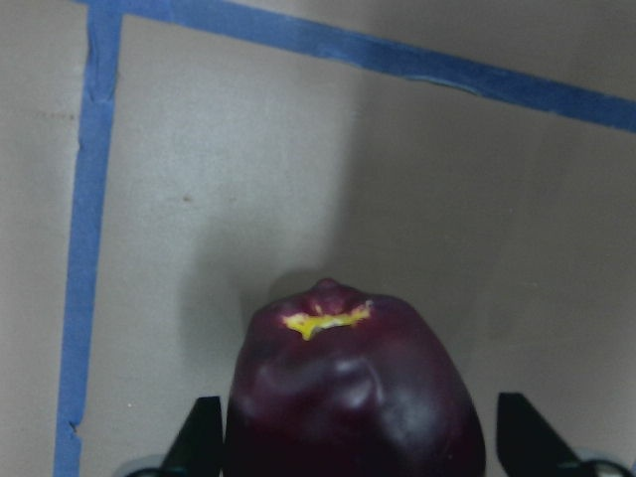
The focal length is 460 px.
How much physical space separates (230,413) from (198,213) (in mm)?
66

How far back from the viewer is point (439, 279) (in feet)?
0.56

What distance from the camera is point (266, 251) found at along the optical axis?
16.3cm

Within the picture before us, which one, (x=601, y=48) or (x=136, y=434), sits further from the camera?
(x=136, y=434)

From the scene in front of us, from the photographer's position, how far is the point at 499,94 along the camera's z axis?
152 mm

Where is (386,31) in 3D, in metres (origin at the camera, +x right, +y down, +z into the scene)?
(0.020, -0.065, 0.144)

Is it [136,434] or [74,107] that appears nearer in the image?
[74,107]

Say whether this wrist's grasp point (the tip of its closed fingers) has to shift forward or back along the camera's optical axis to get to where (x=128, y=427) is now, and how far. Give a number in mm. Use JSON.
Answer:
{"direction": "forward", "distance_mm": 20}

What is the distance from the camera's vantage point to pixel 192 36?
141mm

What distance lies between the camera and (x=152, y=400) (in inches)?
6.99

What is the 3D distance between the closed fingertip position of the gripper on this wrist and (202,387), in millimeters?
60

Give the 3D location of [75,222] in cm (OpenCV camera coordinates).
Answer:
(-8.3, -0.6, 15.6)

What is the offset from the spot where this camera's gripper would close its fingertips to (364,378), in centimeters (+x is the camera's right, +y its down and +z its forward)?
(0.0, -1.8, -2.8)

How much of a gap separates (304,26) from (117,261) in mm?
100

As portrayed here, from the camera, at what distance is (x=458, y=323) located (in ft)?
0.58

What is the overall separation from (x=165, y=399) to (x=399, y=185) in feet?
0.40

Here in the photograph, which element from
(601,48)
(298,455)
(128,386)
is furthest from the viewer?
(128,386)

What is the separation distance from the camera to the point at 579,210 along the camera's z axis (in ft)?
0.54

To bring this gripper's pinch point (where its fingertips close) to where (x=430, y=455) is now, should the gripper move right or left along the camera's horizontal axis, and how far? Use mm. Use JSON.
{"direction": "right", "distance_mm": 19}

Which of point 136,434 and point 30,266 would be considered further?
point 136,434

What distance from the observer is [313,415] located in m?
0.13

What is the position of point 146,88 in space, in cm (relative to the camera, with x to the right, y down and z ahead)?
(-5.5, -4.8, 14.5)

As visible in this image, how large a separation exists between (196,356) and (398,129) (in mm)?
110

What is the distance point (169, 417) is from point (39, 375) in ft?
0.17

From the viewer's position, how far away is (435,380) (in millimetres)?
143

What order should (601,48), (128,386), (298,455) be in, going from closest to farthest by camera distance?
1. (298,455)
2. (601,48)
3. (128,386)

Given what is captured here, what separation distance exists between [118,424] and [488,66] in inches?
7.39
